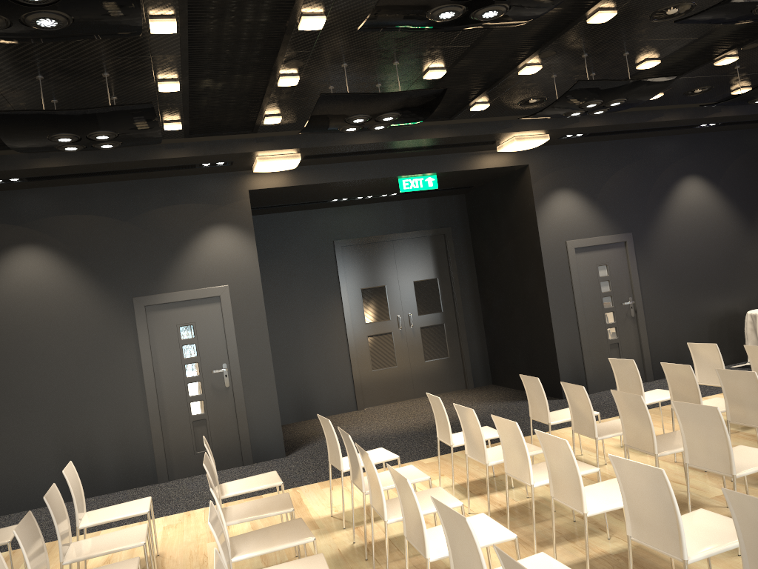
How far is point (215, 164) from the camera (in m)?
7.440
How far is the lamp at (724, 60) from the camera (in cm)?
667.7
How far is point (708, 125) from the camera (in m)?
9.375
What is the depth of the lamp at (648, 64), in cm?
641.2
